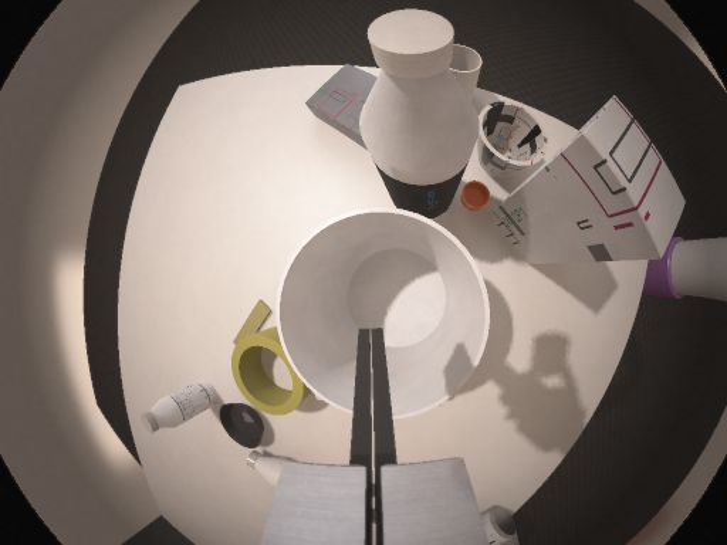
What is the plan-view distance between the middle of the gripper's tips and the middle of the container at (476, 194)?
approximately 133 millimeters

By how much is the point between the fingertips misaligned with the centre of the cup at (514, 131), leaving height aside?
approximately 192 millimeters

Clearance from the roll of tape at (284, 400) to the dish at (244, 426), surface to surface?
approximately 50 millimeters

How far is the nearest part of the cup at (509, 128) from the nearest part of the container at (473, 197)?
approximately 17 millimeters

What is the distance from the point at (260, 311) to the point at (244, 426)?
approximately 203 millimeters

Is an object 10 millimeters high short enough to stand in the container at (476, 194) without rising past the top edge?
yes

